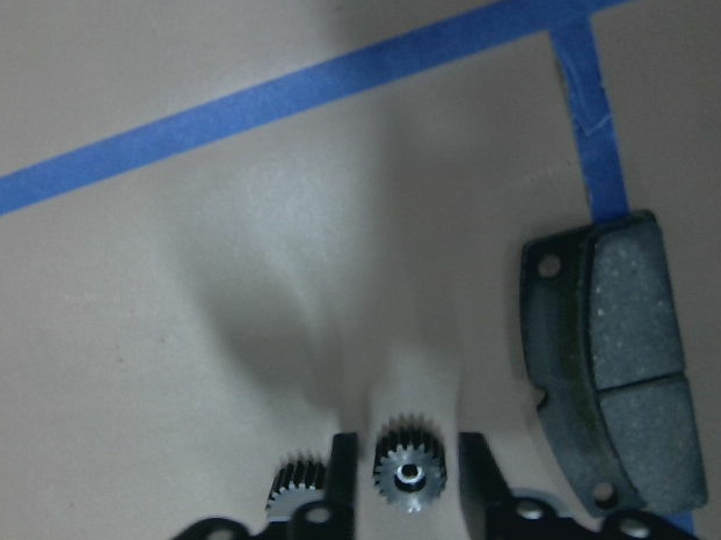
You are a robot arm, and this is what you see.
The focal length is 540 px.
> From the viewpoint of this shot, is the small dark bearing gear at column 410, row 468 under 20 inches away? Return a boolean.
True
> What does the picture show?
A black gripper is at the bottom edge with a small toothed gear between its fingers, another gear to the left, a dark brake pad to the right, and blue tape on a pale surface.
> Give me the depth of the spot at pixel column 620, row 31.
5.3 inches
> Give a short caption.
A robot gripper is positioned around a small metal gear on a taped work surface.
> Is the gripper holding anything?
No, a small gear sits between its open fingers.
> Range to the spot at pixel column 123, row 146?
5.8 inches
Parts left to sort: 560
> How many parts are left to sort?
560 parts
> More than 4 inches between the camera and the spot at pixel column 230, row 131? Return a boolean.
True
